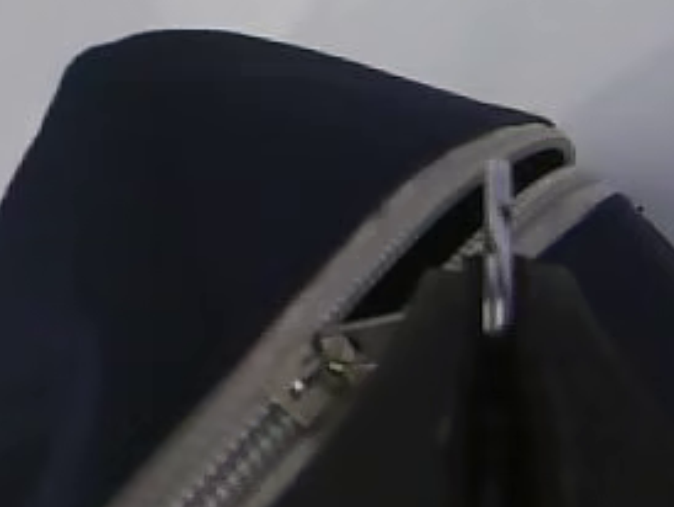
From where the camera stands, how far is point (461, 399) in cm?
9.3

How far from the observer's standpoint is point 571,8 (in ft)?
1.241

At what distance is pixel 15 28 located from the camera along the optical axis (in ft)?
1.591

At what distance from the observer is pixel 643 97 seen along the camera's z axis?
1.184 feet
